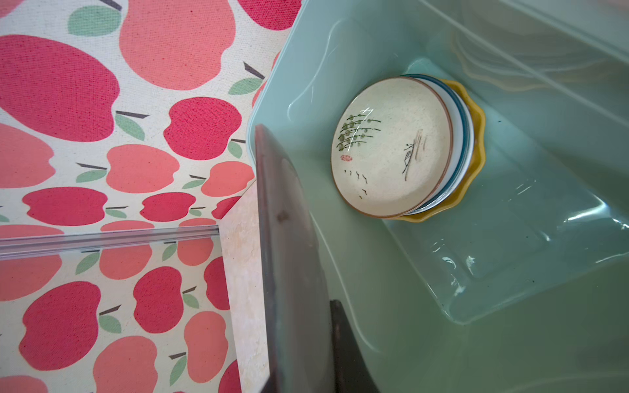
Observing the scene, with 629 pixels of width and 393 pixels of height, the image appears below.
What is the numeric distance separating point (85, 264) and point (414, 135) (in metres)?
0.914

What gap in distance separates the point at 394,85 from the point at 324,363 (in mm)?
305

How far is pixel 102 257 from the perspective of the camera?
0.667 metres

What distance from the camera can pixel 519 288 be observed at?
9.69 inches

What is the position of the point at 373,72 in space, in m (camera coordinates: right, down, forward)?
(0.082, -0.158, 0.324)

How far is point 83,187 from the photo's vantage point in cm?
50.4

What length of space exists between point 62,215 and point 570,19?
89.4 centimetres

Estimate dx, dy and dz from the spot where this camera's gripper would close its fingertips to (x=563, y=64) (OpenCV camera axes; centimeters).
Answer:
(13.1, -11.1, 2.1)

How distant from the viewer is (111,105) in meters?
0.373

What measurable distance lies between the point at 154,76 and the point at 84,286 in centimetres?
63.2

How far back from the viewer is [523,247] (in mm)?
245

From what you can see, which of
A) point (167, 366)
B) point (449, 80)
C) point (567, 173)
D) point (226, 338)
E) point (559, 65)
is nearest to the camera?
point (559, 65)

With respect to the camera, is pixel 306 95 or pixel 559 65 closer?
pixel 559 65

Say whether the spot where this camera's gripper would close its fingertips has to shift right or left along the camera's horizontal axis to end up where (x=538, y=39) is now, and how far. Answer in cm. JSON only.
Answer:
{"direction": "right", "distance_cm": 11.8}

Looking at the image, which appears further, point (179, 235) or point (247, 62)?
point (179, 235)

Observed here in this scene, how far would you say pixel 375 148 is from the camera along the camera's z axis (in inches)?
13.08

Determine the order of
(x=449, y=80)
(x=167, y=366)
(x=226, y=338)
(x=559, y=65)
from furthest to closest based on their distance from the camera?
(x=226, y=338) > (x=167, y=366) > (x=449, y=80) > (x=559, y=65)

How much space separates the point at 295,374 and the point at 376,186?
286 mm

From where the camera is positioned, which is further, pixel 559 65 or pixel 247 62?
pixel 247 62

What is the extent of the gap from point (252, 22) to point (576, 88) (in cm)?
36.9

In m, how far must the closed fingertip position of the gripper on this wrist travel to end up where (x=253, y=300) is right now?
0.646

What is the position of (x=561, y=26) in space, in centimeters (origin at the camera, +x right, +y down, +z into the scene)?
(11.1, -6.9, 10.0)

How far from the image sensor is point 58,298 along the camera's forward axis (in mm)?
577

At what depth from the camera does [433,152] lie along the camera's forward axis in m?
0.266

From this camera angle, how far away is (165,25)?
305 mm

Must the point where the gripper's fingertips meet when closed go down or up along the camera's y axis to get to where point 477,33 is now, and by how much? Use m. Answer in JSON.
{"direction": "up", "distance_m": 0.156}

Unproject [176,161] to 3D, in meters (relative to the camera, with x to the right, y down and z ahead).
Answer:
(-0.340, -0.058, 0.530)
